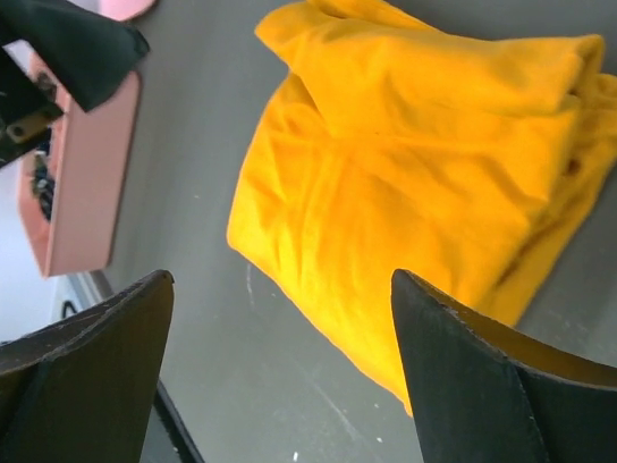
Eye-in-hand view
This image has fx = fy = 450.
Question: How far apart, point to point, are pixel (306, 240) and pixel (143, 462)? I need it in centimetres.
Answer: 44.6 centimetres

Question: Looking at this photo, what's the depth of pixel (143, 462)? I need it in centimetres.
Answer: 53.5 centimetres

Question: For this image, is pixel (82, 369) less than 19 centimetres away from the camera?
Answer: yep

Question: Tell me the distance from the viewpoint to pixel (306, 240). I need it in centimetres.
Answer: 24.6 centimetres

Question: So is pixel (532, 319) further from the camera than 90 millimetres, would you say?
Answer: yep

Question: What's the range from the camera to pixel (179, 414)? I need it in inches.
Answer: 18.8 inches

